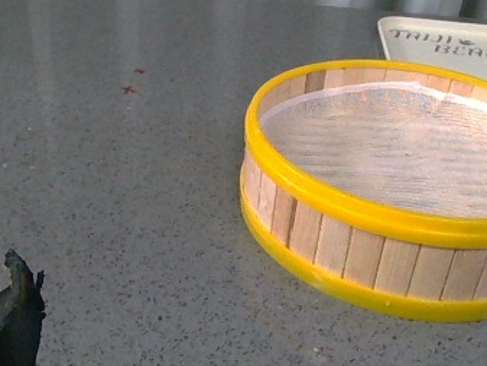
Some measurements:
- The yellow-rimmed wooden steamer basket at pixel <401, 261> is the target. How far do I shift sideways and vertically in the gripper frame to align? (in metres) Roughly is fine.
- 0.08 m to the right, then 0.12 m down
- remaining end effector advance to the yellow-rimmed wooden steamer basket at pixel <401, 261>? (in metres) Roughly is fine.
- 0.16 m
